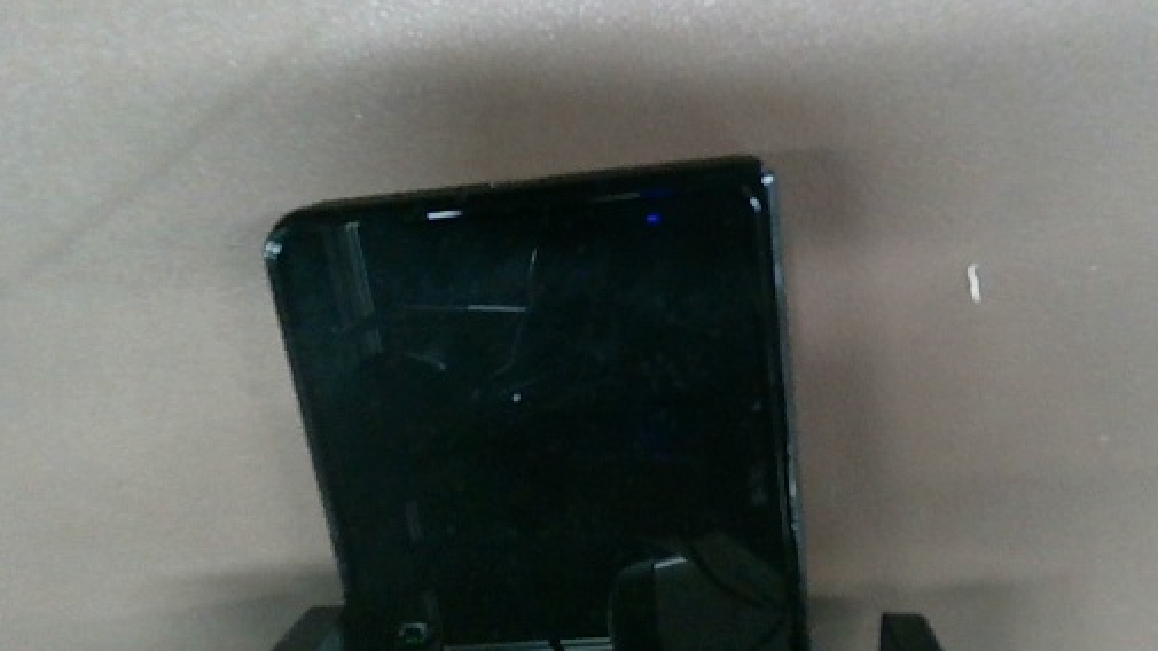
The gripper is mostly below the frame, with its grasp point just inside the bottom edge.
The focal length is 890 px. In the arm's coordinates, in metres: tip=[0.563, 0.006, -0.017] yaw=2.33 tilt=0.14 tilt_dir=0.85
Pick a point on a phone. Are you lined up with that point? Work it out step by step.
Phone: pixel (540, 397)
Where the gripper would land: (626, 633)
Offset right in the image ≈ -0.009 m
Offset up in the image ≈ 0.056 m
Image right, in the arm's axes = (cos(yaw), sin(yaw)) = (cos(2.33), sin(2.33)) = (-0.688, 0.725)
Image up, in the arm's axes = (-sin(yaw), cos(yaw)) = (-0.725, -0.688)
Move = offset right × image right + offset up × image up = -0.009 × (-0.688, 0.725) + 0.056 × (-0.725, -0.688) = (-0.034, -0.045) m
Target = tip + move = (0.563, 0.006) + (-0.034, -0.045) = (0.529, -0.039) m
Distance to move = √((-0.034)² + (-0.045)²) = 0.056 m
Lined up (within 0.02 m)? 0.056 ≥ 0.02, so no
